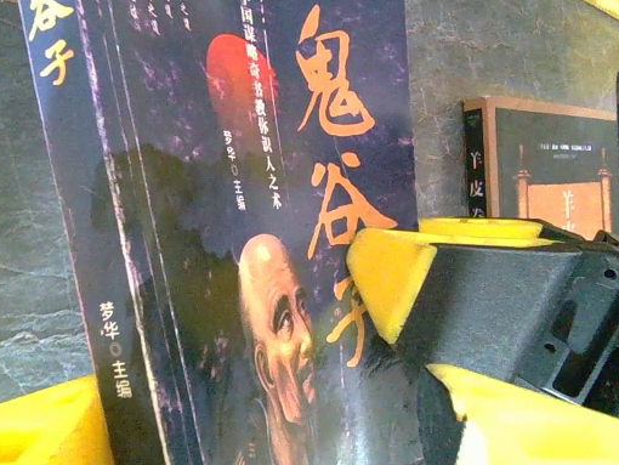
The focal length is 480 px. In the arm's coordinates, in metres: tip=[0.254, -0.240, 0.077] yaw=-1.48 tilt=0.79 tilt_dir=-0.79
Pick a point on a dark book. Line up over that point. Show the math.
Dark book: at (541, 159)
Spot straight below the gripper: (152, 333)
Error right in the image ≈ 0.207 m
Error up in the image ≈ 0.066 m
Image right, in the arm's axes = (cos(yaw), sin(yaw)) = (cos(-1.48), sin(-1.48)) = (0.091, -0.996)
Image up, in the arm's axes = (-sin(yaw), cos(yaw)) = (0.996, 0.091)
Move = error right · image right + error up · image up = 0.207 · (0.091, -0.996) + 0.066 · (0.996, 0.091) = (0.085, -0.200) m
New position = tip + move = (0.254, -0.240) + (0.085, -0.200) = (0.339, -0.440) m
Distance to move = √(0.085² + (-0.200)²) = 0.217 m
Lined up before moving (within 0.02 m)? 0.217 ≥ 0.02, so no
